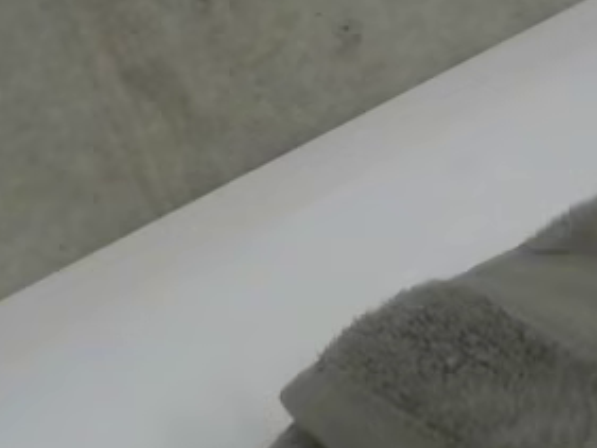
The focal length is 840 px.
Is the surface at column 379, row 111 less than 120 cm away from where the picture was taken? Yes.
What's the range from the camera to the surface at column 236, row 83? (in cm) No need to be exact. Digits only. 71
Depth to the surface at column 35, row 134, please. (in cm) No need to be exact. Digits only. 65
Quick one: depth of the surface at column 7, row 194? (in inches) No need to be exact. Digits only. 26
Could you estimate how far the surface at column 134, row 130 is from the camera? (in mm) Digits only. 683
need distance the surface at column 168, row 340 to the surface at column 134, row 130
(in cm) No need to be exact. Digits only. 28
